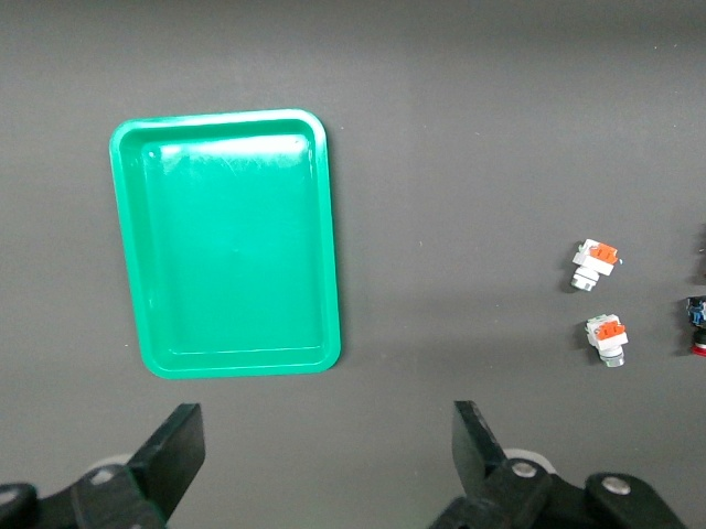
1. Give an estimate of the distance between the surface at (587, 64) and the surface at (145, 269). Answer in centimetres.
60.9 centimetres
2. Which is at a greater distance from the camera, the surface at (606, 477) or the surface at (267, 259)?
the surface at (267, 259)
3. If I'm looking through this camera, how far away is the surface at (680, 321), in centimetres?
56.9 centimetres
